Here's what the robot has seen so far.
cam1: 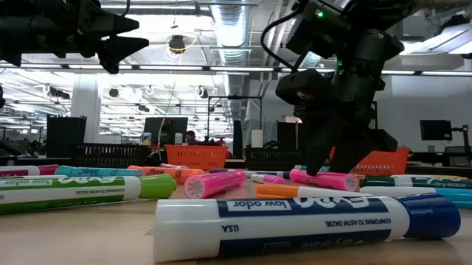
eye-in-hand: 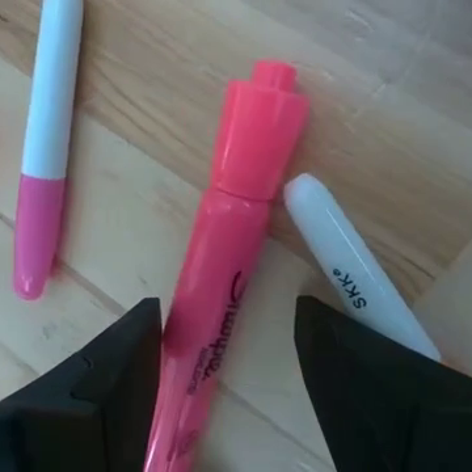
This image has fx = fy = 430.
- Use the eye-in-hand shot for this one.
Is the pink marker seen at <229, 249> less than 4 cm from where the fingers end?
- yes
